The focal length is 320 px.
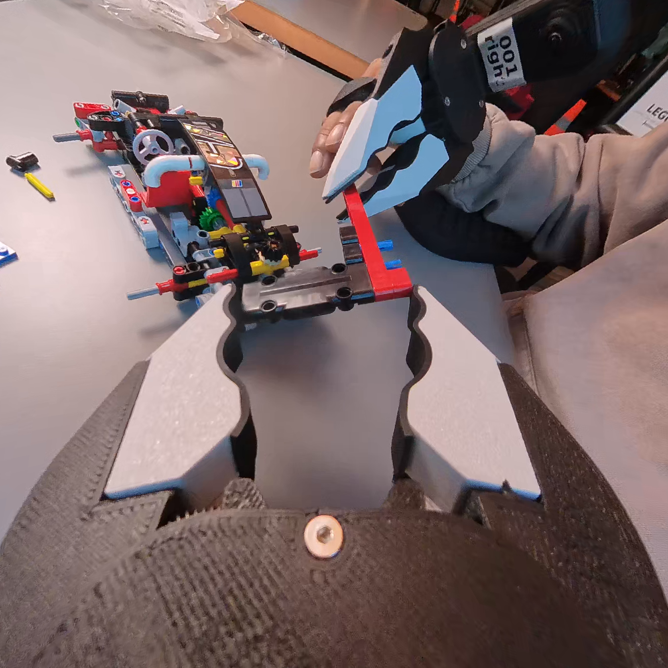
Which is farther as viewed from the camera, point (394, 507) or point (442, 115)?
point (442, 115)

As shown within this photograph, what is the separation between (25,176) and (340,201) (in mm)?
248

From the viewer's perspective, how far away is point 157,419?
73 millimetres

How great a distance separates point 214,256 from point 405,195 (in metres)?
0.129

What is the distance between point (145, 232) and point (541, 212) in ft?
1.293

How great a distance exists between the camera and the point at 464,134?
22.6 centimetres

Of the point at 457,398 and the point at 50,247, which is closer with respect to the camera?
the point at 457,398

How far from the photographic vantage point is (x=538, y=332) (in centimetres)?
27.9

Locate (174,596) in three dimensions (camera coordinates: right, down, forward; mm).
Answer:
(-22, 36, 45)

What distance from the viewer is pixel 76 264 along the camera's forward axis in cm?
18.5

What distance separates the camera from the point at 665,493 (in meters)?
0.189

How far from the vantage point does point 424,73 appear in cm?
20.1

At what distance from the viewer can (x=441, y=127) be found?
0.731ft

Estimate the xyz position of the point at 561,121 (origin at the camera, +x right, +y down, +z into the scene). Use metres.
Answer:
(1.238, -1.161, 1.714)

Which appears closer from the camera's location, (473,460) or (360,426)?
(473,460)

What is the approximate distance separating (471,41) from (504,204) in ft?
0.588

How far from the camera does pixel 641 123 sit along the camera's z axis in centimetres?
53.6

